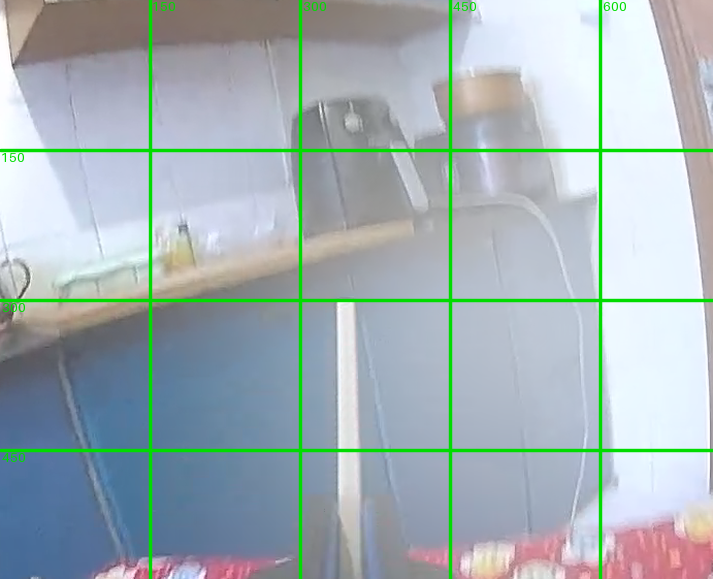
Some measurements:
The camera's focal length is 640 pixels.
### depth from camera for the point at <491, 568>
Roughly 41 cm

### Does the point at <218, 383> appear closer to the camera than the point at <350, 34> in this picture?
Yes

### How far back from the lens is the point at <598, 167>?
Roughly 145 cm

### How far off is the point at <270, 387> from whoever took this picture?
Roughly 90 cm

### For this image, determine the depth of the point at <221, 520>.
Roughly 83 cm

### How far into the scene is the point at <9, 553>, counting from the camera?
Roughly 64 cm

